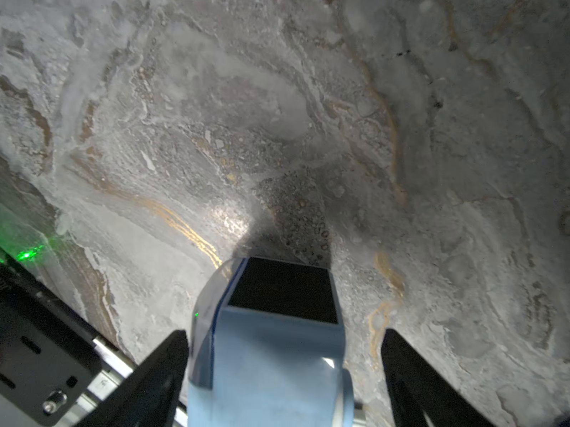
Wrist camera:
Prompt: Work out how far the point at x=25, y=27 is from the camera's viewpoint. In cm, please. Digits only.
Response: 12.6

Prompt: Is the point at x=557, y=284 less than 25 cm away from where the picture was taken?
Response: Yep

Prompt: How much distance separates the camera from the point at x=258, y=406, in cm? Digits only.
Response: 8.6

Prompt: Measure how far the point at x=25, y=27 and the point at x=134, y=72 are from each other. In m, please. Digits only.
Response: 0.062

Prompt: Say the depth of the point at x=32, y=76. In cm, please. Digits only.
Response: 13.1

